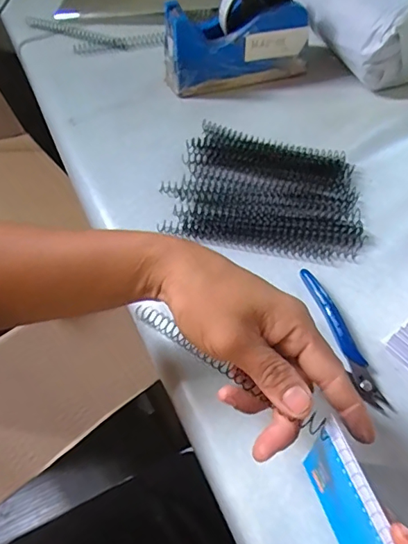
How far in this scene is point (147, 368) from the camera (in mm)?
542

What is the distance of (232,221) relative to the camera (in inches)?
17.38

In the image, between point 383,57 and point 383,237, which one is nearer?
point 383,237

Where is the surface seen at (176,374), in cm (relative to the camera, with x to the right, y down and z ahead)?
(-2.0, 7.6, 36.3)

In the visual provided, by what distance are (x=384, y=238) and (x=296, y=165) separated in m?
0.11

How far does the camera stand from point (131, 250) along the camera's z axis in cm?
28.9

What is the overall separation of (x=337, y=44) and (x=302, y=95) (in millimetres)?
68

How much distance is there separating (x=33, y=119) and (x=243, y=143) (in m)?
0.62

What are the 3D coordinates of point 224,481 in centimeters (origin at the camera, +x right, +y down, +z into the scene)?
(1.4, 13.7, 32.3)

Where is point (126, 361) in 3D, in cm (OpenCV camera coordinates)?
(-8.5, 9.9, 54.3)

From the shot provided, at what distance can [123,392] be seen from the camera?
536mm

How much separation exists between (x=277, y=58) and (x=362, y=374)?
374 millimetres

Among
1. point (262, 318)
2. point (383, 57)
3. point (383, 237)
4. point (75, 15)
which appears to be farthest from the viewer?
point (75, 15)

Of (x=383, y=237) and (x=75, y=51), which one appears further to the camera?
(x=75, y=51)

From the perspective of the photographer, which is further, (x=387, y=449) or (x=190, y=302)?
(x=387, y=449)

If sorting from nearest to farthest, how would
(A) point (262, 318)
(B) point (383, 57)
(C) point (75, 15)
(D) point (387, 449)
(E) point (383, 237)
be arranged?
(A) point (262, 318), (D) point (387, 449), (E) point (383, 237), (B) point (383, 57), (C) point (75, 15)

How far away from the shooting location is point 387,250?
1.376 ft

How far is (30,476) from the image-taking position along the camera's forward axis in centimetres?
50.0

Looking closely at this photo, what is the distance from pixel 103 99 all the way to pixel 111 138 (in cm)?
6.7

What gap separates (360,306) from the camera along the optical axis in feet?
1.28

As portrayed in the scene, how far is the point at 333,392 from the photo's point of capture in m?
0.27

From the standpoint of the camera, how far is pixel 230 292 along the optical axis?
265mm

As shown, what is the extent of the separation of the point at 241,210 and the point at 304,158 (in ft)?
0.30
